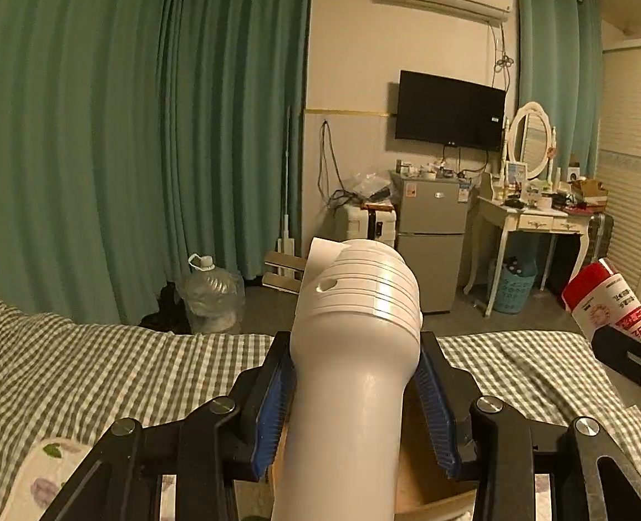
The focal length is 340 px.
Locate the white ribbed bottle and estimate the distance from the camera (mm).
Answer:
(352, 374), 93 mm

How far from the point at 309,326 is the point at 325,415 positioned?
0.029 meters

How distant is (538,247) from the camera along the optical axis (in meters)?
2.147

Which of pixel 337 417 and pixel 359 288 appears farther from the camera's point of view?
pixel 359 288

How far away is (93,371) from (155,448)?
0.516 meters

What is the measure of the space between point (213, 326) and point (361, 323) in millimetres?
1674

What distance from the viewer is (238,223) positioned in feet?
7.309

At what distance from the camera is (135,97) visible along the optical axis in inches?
59.20

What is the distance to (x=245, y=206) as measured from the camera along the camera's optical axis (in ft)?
7.049

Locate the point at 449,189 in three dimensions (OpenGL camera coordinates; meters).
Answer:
(0.701, 0.388, -1.742)

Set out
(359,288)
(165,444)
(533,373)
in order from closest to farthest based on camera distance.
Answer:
(165,444)
(359,288)
(533,373)

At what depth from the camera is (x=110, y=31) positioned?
1099 millimetres

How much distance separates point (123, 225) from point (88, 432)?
4.751ft

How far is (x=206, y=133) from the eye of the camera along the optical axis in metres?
2.000

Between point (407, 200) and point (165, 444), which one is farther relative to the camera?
point (407, 200)

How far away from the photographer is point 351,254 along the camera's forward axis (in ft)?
0.399

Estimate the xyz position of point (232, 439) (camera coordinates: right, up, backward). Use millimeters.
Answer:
(-22, -43, -73)

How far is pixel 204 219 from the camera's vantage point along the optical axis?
218.3 centimetres
